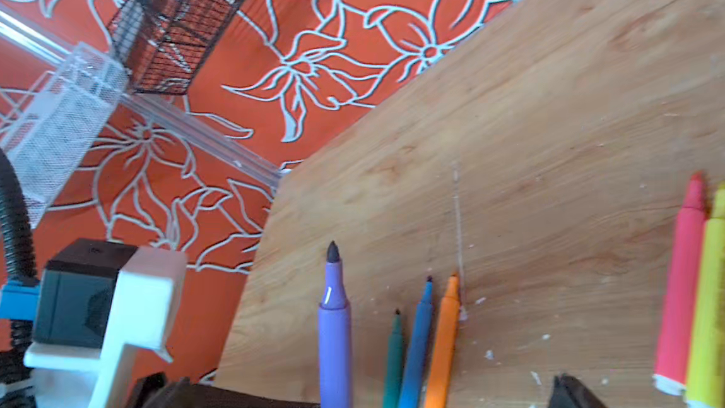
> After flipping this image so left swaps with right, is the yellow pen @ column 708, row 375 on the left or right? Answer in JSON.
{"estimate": "left"}
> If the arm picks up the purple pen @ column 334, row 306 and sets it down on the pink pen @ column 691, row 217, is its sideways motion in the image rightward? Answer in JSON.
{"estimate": "yes"}
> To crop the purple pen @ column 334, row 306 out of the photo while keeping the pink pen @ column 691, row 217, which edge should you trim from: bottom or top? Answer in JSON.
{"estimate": "bottom"}
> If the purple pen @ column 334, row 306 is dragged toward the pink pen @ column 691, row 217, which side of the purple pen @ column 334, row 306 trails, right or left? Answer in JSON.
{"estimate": "left"}
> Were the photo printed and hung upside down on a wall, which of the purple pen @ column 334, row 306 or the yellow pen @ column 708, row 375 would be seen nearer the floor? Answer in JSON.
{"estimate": "the purple pen"}
